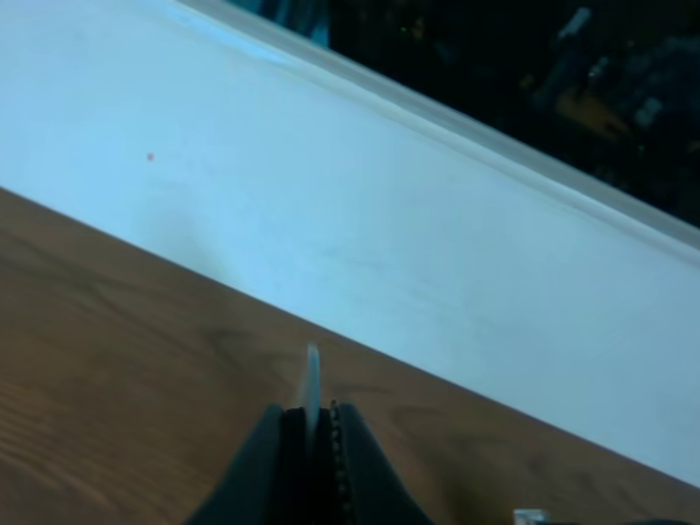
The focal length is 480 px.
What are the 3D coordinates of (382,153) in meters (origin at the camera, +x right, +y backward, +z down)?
(0.038, -0.571, -0.130)

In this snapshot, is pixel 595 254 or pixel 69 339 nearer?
pixel 69 339

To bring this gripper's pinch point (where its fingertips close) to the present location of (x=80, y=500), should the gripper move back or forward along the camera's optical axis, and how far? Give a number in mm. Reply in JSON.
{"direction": "forward", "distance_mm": 359}

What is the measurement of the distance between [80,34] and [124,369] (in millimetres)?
405

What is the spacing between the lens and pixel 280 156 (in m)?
0.589

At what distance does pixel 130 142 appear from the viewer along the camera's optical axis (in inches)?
23.76

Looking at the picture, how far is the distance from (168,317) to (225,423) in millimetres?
174

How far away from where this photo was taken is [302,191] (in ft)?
2.021

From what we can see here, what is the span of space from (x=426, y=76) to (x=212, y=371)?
46.7cm

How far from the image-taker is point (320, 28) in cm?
55.2

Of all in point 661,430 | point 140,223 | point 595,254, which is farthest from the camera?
point 661,430

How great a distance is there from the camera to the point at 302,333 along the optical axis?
28.84 inches

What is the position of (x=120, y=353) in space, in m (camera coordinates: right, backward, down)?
(-0.293, -0.580, 0.116)

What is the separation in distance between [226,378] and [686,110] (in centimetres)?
66.9

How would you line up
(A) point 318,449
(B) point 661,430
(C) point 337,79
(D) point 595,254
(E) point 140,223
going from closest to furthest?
(A) point 318,449 → (C) point 337,79 → (D) point 595,254 → (E) point 140,223 → (B) point 661,430

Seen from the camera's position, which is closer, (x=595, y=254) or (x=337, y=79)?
(x=337, y=79)

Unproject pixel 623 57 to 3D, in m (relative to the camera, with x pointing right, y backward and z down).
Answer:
(0.319, -0.577, -0.240)

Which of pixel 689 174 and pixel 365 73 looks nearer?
pixel 365 73

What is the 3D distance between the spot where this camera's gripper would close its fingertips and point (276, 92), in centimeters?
50.8

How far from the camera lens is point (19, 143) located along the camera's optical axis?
24.72 inches

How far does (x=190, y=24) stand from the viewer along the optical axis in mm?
508

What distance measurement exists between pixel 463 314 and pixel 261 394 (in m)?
0.310

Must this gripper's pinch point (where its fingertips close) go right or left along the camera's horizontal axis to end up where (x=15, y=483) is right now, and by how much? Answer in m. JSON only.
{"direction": "left", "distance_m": 0.322}

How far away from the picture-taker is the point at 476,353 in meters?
0.750

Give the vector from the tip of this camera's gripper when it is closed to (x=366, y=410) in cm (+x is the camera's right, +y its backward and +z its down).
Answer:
(3.2, -59.1, 17.9)

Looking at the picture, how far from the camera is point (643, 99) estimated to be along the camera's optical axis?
0.608 metres

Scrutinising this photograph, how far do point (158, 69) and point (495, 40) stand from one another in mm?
399
